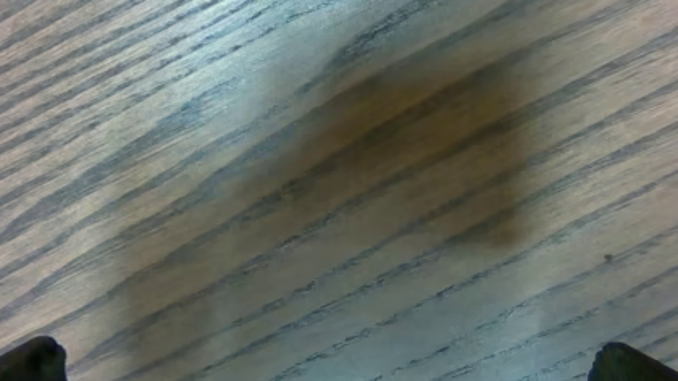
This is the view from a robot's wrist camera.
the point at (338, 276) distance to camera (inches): 5.0
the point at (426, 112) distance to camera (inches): 4.6
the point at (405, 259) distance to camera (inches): 4.9
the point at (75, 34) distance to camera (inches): 4.6
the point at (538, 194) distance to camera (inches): 4.7
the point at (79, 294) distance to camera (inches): 5.1
